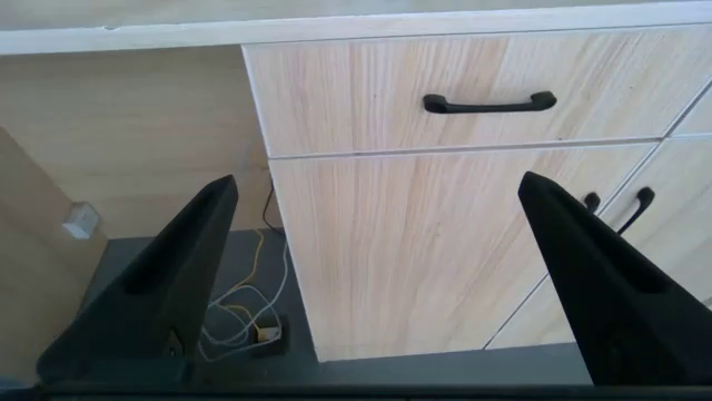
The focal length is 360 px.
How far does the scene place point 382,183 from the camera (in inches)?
17.84

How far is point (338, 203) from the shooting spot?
475 millimetres

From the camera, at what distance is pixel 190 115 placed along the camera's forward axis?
37.05 inches

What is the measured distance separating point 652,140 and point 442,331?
0.614m

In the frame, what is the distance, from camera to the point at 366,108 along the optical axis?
36.5 centimetres

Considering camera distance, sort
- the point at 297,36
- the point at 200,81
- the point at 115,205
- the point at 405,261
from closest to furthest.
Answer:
the point at 297,36
the point at 405,261
the point at 200,81
the point at 115,205

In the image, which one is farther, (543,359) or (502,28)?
(543,359)

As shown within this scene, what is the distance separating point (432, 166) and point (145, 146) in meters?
0.885

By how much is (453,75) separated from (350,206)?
0.693ft

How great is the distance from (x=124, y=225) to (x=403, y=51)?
4.184 feet

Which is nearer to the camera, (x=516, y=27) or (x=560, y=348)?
(x=516, y=27)

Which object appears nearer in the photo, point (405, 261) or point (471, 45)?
point (471, 45)

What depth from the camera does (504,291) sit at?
734 mm

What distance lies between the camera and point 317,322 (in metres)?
0.785

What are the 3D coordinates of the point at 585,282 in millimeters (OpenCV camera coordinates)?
(56, 20, 90)

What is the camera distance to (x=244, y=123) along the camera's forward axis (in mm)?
972

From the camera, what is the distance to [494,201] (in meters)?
0.503

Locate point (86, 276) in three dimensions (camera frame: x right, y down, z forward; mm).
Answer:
(-869, 247, 1172)

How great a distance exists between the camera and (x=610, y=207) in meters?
0.545

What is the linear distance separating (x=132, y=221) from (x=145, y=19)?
3.694 feet

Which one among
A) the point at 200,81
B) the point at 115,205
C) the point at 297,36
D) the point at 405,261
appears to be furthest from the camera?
the point at 115,205

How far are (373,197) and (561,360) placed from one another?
35.98 inches

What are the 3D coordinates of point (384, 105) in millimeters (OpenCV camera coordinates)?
(27, -93, 364)
